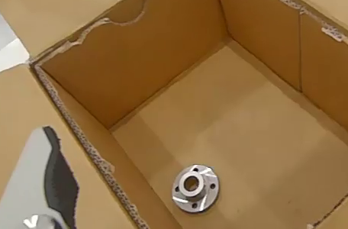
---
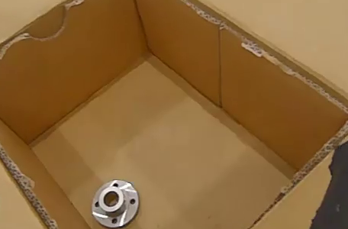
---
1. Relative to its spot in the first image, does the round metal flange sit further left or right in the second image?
left
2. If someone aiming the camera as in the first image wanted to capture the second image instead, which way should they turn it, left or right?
right
